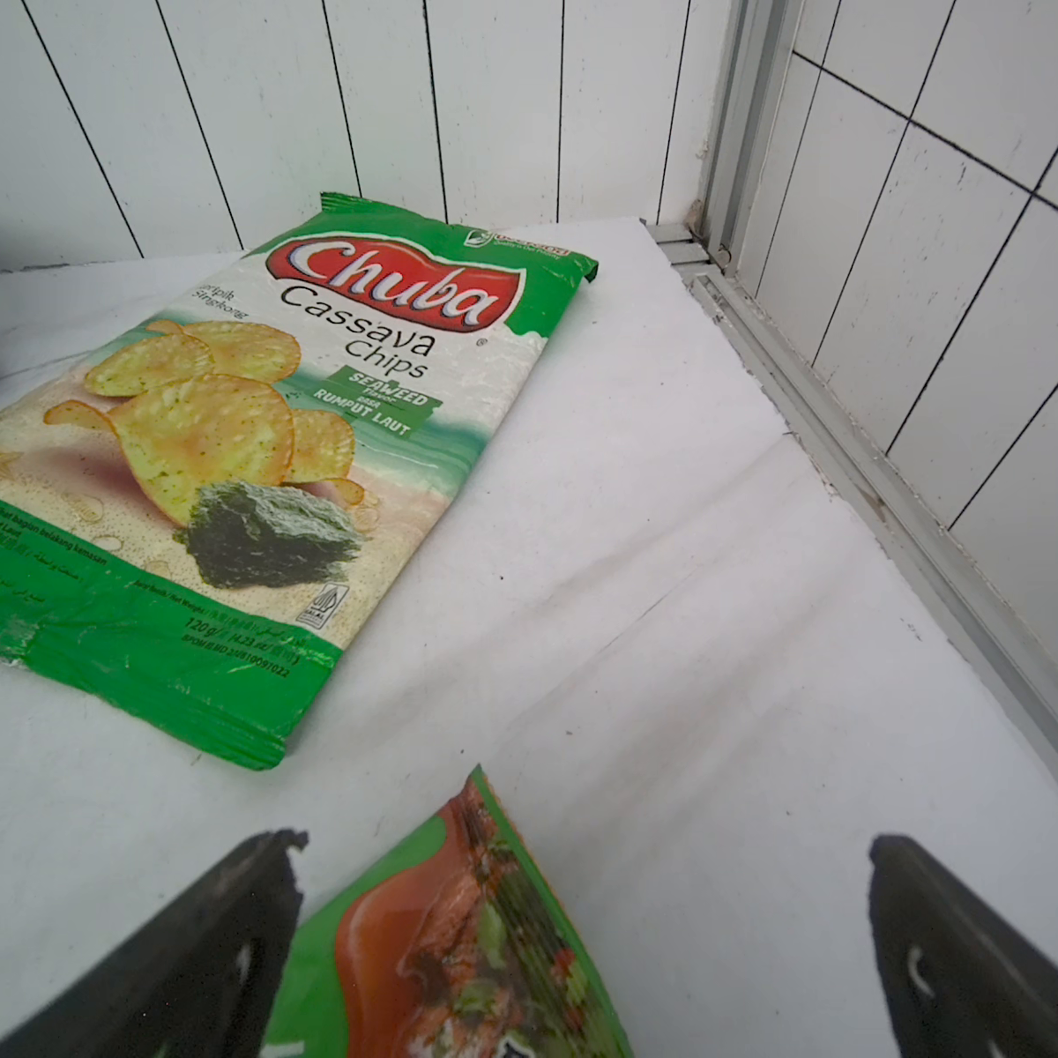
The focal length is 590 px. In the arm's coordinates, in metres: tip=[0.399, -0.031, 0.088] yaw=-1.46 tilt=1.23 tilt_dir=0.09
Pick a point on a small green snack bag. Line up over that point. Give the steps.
Small green snack bag: at (453, 944)
Going straight down, the gripper lands at: (579, 943)
Offset right in the image ≈ -0.027 m
Offset up in the image ≈ -0.001 m
Image right, in the arm's axes = (cos(yaw), sin(yaw)) = (cos(-1.46), sin(-1.46)) = (0.111, -0.994)
Image up, in the arm's axes = (-sin(yaw), cos(yaw)) = (0.994, 0.111)
Move = offset right · image right + offset up · image up = -0.027 · (0.111, -0.994) + (-0.001) · (0.994, 0.111) = (-0.004, 0.027) m
New position = tip + move = (0.399, -0.031) + (-0.004, 0.027) = (0.395, -0.004) m
Distance to move = √((-0.004)² + 0.027²) = 0.027 m
Lined up before moving (within 0.02 m)? 0.027 ≥ 0.02, so no
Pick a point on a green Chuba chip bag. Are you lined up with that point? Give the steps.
Green Chuba chip bag: at (217, 459)
Going straight down, the gripper lands at: (579, 943)
Offset right in the image ≈ -0.137 m
Offset up in the image ≈ 0.141 m
Image right, in the arm's axes = (cos(yaw), sin(yaw)) = (cos(-1.46), sin(-1.46)) = (0.111, -0.994)
Image up, in the arm's axes = (-sin(yaw), cos(yaw)) = (0.994, 0.111)
Move = offset right · image right + offset up · image up = -0.137 · (0.111, -0.994) + 0.141 · (0.994, 0.111) = (0.125, 0.152) m
New position = tip + move = (0.399, -0.031) + (0.125, 0.152) = (0.524, 0.121) m
Distance to move = √(0.125² + 0.152²) = 0.197 m
Lined up (within 0.02 m)? 0.197 ≥ 0.02, so no
